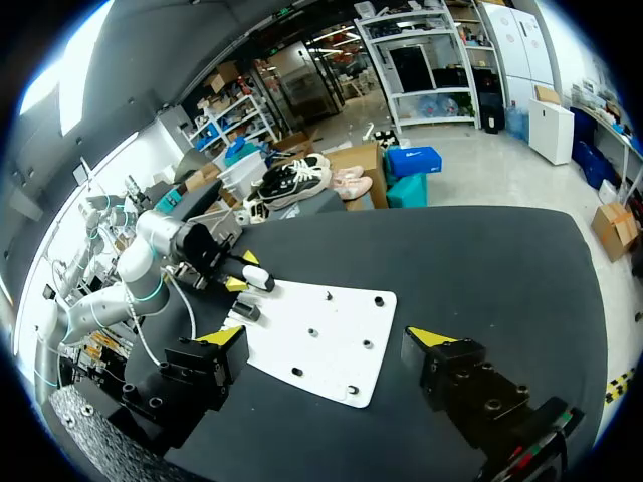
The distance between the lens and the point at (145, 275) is 0.33 m.
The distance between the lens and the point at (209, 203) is 1.34 m.
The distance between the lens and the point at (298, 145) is 2.58 m.
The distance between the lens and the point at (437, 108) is 2.10 m.
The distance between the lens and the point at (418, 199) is 1.21 m.
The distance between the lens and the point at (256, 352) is 0.30 m.
